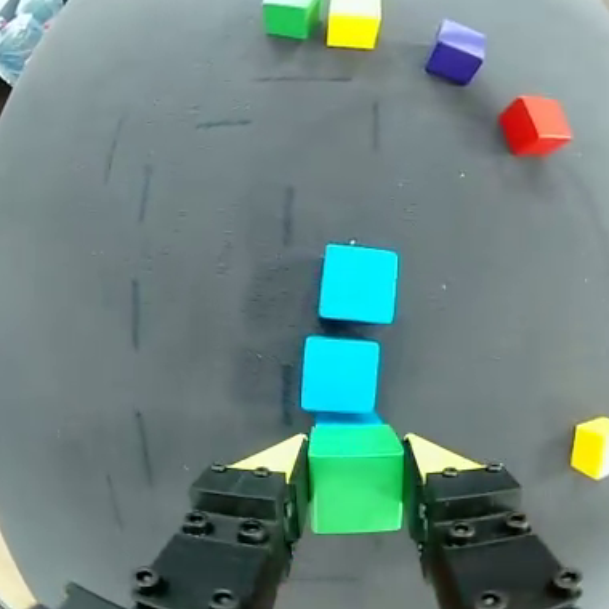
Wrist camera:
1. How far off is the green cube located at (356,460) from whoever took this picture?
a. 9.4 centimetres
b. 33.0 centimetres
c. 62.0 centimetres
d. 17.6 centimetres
a
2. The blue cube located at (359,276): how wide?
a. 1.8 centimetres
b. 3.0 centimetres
b
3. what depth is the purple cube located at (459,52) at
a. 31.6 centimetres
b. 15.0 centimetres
b
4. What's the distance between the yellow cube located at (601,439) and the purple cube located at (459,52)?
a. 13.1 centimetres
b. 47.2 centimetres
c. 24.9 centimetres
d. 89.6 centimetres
c
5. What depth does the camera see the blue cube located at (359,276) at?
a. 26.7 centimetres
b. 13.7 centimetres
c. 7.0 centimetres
b
